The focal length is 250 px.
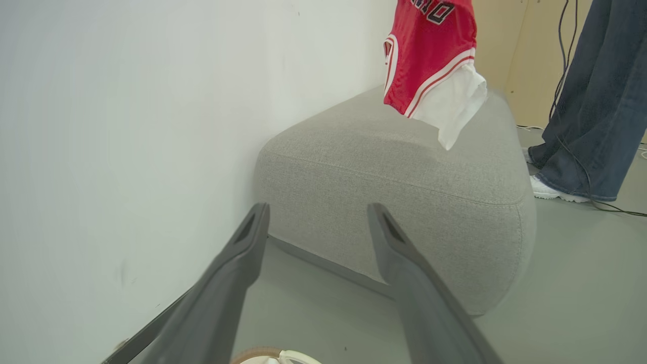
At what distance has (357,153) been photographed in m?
0.468

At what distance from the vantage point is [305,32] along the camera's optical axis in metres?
0.643

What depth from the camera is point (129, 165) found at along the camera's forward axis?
0.391 metres

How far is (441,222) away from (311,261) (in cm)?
36.5

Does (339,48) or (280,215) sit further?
(339,48)

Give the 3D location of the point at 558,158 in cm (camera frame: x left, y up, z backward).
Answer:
(-83.6, 5.4, -84.1)

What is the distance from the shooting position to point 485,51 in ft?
4.927

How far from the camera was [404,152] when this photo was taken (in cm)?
44.5

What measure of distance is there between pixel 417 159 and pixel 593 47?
83.3 centimetres

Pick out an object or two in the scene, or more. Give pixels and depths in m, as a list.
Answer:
- seat (405, 167): 0.422 m

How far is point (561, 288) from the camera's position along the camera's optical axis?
568mm

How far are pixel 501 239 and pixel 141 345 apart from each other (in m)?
0.678

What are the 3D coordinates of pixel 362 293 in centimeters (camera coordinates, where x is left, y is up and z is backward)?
(-9.6, -28.4, -58.4)

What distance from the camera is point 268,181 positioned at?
55.1cm

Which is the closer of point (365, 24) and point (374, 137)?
point (374, 137)

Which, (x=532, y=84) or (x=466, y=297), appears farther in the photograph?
(x=532, y=84)

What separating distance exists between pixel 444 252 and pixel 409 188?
114mm

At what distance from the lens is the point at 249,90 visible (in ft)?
1.808
